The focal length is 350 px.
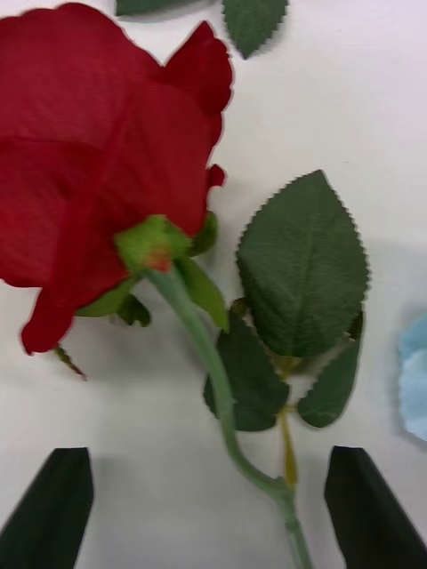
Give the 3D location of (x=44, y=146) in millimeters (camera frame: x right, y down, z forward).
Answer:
(-32, -27, 67)

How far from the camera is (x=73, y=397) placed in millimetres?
123

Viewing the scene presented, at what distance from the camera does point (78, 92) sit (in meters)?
0.071

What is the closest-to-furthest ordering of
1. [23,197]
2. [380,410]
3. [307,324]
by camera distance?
[23,197], [307,324], [380,410]

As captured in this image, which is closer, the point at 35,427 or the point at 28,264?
the point at 28,264

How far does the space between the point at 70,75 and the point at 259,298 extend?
0.270 feet

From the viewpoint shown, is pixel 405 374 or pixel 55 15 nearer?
pixel 55 15

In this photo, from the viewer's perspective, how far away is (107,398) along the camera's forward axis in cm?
12.5

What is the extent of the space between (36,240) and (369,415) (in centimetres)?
13.5

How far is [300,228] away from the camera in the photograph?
125mm

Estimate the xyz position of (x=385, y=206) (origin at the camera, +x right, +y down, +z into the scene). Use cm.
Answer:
(7.6, -3.4, 15.1)

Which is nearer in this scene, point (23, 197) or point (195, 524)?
point (23, 197)

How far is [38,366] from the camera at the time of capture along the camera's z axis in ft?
0.402

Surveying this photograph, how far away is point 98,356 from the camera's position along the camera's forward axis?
4.96 inches

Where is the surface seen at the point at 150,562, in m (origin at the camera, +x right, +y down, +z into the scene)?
(-0.021, 0.097, 0.120)

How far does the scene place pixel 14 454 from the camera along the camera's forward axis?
0.118 meters

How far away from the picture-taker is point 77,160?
0.068 metres

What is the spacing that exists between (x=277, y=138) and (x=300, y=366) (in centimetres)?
9.5

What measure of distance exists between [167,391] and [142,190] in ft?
0.265

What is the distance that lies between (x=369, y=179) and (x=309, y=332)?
8.1 cm

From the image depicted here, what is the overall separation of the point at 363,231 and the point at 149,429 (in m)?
0.117

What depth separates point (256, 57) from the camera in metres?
0.151

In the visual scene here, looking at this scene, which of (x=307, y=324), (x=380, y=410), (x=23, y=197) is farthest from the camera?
(x=380, y=410)
